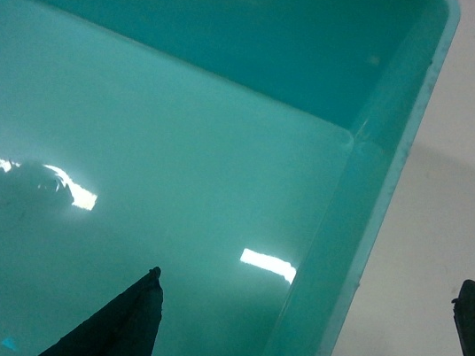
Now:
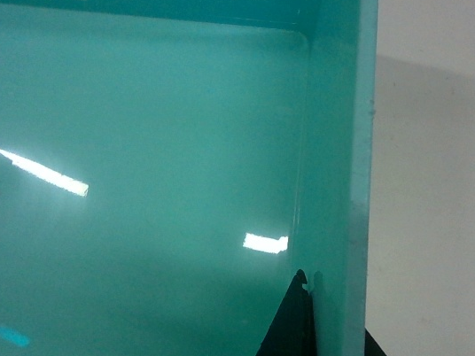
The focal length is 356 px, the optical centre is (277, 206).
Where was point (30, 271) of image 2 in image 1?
[54, 316]
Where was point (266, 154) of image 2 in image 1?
[266, 225]
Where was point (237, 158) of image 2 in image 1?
[241, 227]
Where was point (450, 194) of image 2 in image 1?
[423, 269]
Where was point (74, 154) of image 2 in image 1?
[100, 214]
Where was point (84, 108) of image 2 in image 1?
[111, 173]
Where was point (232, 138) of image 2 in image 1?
[237, 209]
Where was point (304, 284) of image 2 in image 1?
on the gripper
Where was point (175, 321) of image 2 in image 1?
out of view
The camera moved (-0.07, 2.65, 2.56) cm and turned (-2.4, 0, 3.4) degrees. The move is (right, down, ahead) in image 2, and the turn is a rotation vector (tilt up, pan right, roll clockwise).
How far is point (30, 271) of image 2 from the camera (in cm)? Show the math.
In image 1: (54, 316)
Lens distortion: small
With the camera's turn undone = (54, 316) rotated by (2.4, 0, -3.4) degrees = (63, 313)
Parallax in y = 313 − 271 = 42 px
Pixels from centre = 313 − 206 = 107 px
Depth = (focal length × move down − pixels from centre × move ahead) ÷ parallax = (356 × 2.65 − 107 × 2.56) ÷ 42 = (943.4 − 273.92) ÷ 42 = 669.48 ÷ 42 = 15.9 cm
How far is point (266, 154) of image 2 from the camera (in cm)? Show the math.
In image 1: (266, 225)
Lens distortion: small
With the camera's turn undone = (266, 225) rotated by (2.4, 0, -3.4) degrees = (267, 211)
Parallax in y = 211 − 154 = 57 px
Pixels from centre = 211 − 206 = 5 px
Depth = (focal length × move down − pixels from centre × move ahead) ÷ parallax = (356 × 2.65 − 5 × 2.56) ÷ 57 = (943.4 − 12.8) ÷ 57 = 930.6 ÷ 57 = 16.3 cm
